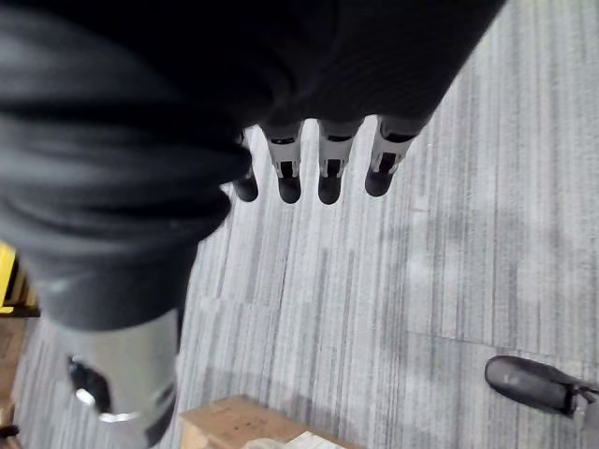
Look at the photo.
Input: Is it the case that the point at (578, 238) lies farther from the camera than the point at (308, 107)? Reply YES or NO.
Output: YES
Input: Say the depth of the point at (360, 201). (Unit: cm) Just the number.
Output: 65.1
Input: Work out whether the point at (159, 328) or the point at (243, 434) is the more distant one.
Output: point at (243, 434)
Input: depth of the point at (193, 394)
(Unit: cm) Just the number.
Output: 83.3
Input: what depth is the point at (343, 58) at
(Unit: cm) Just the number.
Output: 6.7
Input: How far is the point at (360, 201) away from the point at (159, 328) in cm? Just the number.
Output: 62.0
